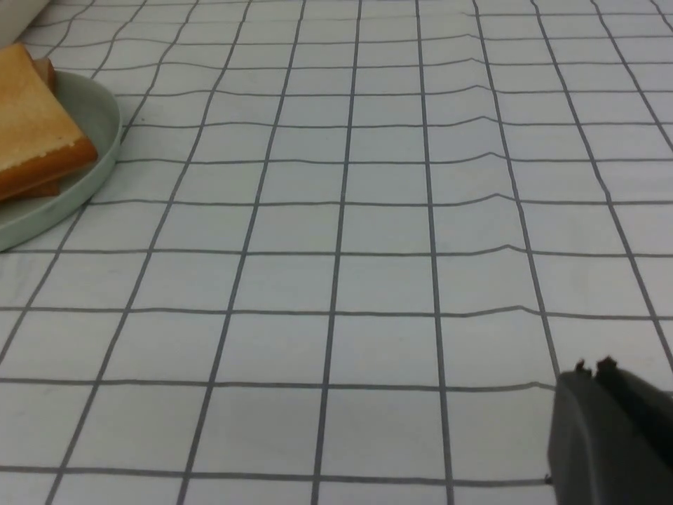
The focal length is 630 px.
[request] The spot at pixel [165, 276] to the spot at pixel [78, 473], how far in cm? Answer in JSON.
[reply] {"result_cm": 10.4}
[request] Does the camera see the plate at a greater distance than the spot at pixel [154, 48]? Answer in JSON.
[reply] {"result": false}
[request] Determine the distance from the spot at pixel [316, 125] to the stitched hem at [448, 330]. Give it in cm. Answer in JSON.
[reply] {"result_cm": null}
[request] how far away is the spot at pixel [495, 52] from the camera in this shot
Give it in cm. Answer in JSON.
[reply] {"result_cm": 46.9}
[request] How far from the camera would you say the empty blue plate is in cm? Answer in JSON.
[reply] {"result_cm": null}
